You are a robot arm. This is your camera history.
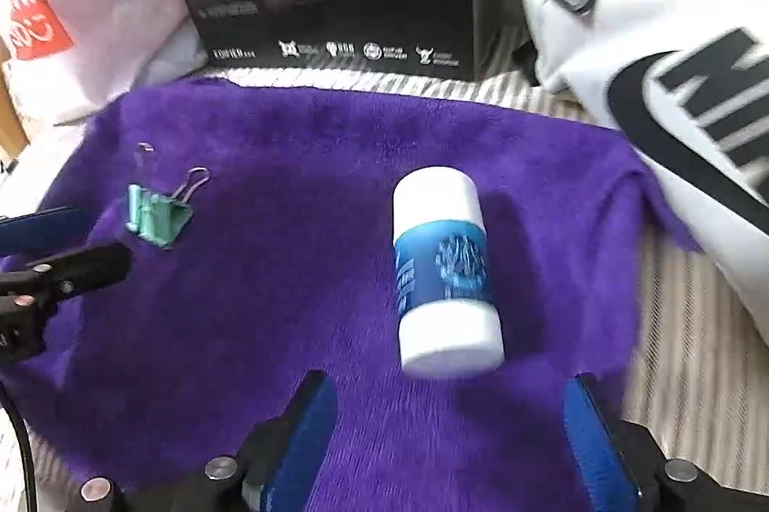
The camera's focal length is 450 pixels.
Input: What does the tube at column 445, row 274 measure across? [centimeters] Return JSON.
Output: {"estimate_cm": 3.3}
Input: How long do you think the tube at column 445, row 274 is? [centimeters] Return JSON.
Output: {"estimate_cm": 8.0}
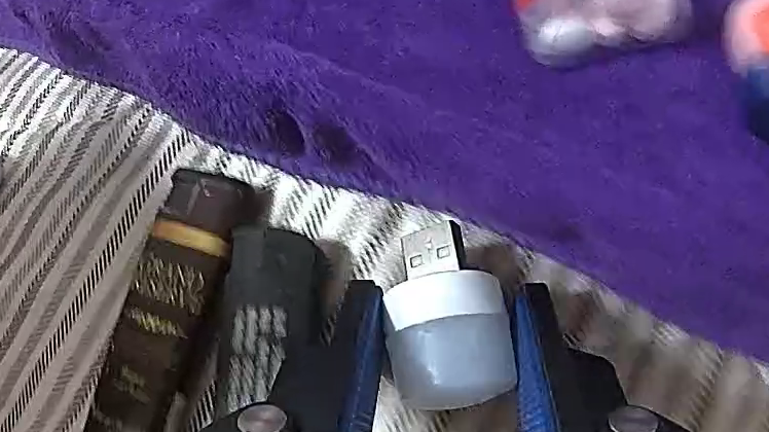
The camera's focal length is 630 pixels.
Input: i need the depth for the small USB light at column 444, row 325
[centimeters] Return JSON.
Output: {"estimate_cm": 10.3}
